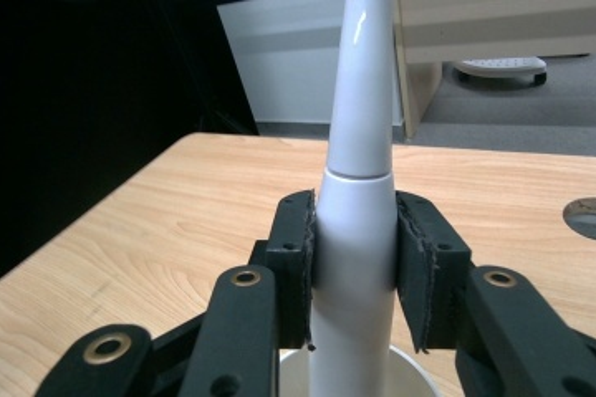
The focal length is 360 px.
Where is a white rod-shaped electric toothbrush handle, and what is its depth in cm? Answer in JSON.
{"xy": [355, 209], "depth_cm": 8.6}
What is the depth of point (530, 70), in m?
1.539
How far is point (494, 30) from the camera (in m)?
1.123
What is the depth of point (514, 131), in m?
1.362
